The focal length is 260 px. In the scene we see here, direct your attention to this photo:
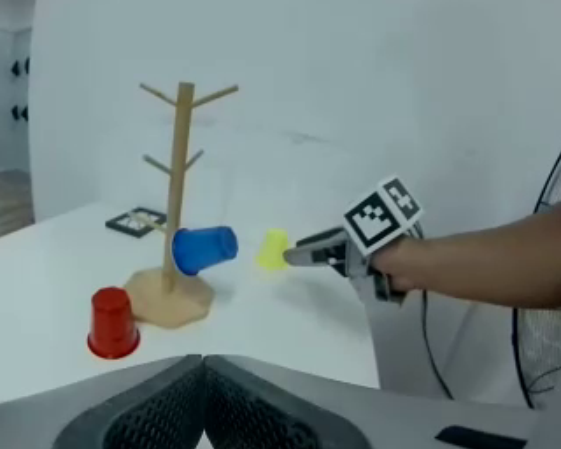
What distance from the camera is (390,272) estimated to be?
36.1 centimetres

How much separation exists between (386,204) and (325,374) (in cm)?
24.6

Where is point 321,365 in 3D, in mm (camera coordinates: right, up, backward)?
(69, -207, -382)

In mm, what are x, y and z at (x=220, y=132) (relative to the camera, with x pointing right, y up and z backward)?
(-140, 229, -624)

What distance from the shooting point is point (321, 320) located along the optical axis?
48.3cm

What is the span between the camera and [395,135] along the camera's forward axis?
57.9 centimetres

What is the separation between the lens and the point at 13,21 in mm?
2005

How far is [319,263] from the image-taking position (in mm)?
403

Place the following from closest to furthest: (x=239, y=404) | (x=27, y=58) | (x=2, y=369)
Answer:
(x=239, y=404)
(x=2, y=369)
(x=27, y=58)

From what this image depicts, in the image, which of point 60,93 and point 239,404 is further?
point 60,93

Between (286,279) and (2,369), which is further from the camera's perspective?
(286,279)

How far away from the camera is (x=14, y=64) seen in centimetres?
234.5

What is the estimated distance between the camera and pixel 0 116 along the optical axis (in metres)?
2.463

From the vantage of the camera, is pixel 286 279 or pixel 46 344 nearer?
pixel 46 344

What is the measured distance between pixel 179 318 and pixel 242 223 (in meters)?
0.353

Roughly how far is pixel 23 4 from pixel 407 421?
5.132 meters

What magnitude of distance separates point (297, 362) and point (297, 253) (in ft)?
0.534

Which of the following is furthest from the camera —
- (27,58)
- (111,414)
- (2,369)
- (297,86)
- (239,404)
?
(27,58)

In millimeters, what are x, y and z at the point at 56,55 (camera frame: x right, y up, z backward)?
(-700, 596, -586)

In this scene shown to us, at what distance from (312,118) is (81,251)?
591mm

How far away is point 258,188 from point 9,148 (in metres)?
4.858

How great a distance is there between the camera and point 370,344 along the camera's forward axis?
17.95 inches

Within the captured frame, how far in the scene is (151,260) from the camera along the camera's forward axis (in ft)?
1.661
